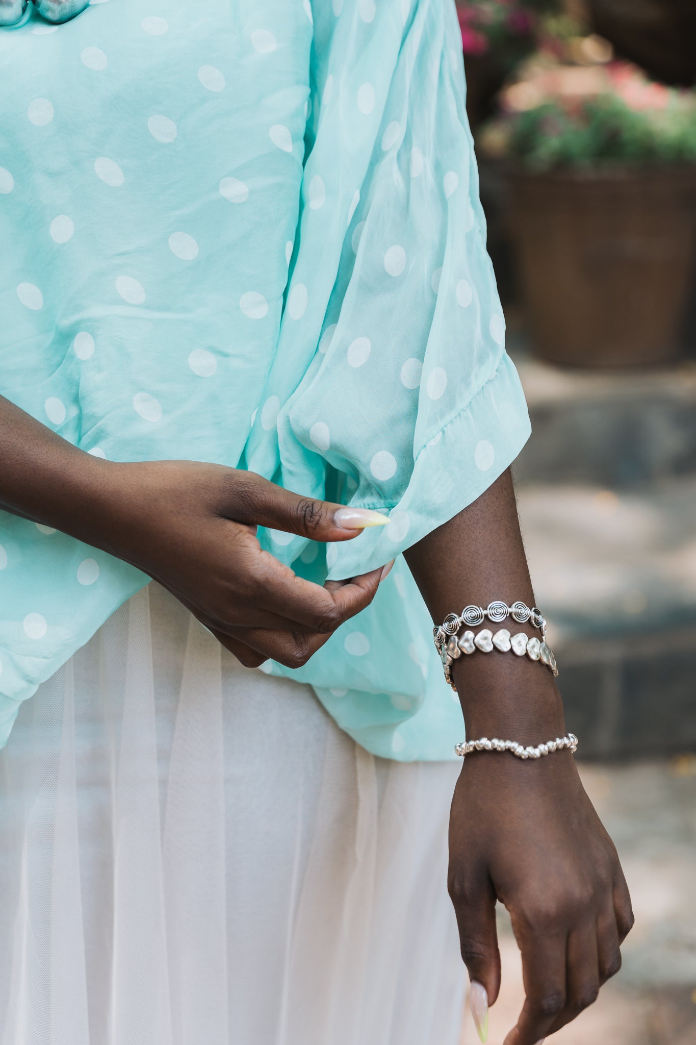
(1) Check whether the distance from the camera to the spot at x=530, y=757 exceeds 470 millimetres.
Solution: Yep.
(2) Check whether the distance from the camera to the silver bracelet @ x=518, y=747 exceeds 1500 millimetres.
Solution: Nope.
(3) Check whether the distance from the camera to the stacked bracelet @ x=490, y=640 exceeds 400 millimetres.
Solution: Yep.
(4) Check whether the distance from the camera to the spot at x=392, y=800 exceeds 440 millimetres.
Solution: Yep.
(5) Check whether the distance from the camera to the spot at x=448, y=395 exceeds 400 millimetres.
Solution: Yep.
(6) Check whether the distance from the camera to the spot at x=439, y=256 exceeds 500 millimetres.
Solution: Yep.
